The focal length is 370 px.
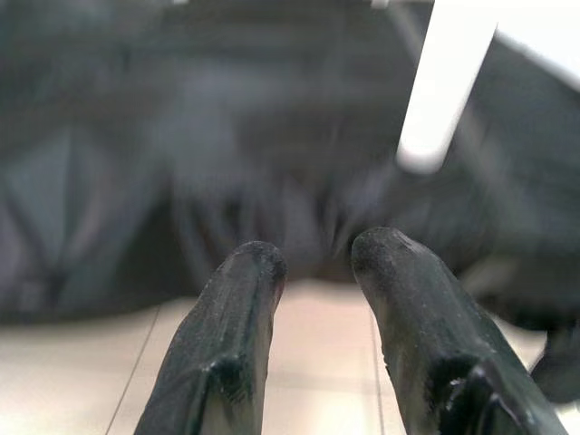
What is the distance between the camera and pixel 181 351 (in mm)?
62

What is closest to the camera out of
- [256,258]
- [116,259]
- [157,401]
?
[157,401]

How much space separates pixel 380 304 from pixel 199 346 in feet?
0.129

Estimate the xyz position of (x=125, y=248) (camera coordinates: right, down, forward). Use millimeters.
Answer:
(-74, 16, 164)

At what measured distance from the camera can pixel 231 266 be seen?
0.268 feet

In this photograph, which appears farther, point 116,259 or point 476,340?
point 116,259

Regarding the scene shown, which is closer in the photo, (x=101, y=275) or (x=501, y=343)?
(x=501, y=343)

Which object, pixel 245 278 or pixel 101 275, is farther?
pixel 101 275

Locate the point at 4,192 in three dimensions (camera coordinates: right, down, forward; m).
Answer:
(-0.129, -0.009, 0.165)

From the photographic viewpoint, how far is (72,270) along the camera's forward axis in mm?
163

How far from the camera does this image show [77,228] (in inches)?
6.42

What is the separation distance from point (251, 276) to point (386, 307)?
0.094 feet

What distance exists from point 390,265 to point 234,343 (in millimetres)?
36

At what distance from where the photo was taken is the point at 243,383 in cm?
6.0

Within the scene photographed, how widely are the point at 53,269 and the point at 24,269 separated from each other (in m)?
0.012

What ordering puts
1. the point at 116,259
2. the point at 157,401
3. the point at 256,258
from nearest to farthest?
the point at 157,401 < the point at 256,258 < the point at 116,259

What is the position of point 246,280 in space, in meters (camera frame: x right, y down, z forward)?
(-0.009, 0.014, 0.075)

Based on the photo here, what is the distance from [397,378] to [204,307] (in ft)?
0.131

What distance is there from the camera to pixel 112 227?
0.534 feet

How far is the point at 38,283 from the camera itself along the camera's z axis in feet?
0.533

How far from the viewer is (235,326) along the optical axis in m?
0.063

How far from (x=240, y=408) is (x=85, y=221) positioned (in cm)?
13.4

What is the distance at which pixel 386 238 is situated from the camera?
8.8 centimetres
